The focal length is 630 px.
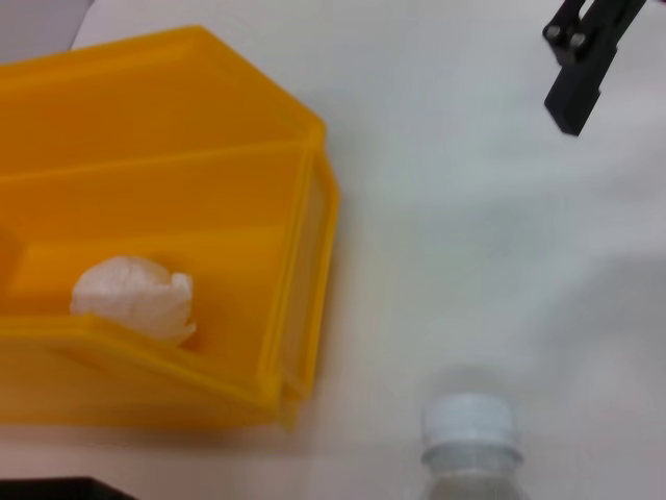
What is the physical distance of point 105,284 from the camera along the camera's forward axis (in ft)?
0.962

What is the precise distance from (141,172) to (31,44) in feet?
0.793

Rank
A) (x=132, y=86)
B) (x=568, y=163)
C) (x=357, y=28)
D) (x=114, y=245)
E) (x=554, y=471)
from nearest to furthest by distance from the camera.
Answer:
(x=554, y=471) → (x=132, y=86) → (x=568, y=163) → (x=114, y=245) → (x=357, y=28)

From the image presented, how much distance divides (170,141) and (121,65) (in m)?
0.043

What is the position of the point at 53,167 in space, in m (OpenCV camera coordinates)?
(-0.138, -0.043, 0.323)

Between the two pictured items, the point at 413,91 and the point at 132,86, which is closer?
the point at 132,86

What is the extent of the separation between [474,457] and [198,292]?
160mm

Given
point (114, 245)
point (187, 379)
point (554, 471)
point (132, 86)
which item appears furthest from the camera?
point (114, 245)

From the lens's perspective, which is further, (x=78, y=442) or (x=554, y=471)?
(x=78, y=442)

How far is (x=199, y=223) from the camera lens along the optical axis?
0.342 meters

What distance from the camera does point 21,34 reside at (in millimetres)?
471

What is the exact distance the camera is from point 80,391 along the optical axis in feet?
0.785

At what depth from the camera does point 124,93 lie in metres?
0.275

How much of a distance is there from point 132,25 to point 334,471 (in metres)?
0.402

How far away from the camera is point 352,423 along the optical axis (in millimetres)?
266

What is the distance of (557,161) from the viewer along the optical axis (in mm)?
310

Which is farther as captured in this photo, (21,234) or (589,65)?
(21,234)

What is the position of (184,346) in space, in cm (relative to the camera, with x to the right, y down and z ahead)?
(-7.0, 4.6, 31.3)

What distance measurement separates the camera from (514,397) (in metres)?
0.252

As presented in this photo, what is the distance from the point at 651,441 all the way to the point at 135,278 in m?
0.221

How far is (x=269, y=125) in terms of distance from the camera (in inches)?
11.09

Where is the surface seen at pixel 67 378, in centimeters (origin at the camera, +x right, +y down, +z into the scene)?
(-9.1, 4.4, 22.5)

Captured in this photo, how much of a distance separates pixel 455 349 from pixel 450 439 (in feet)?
0.127
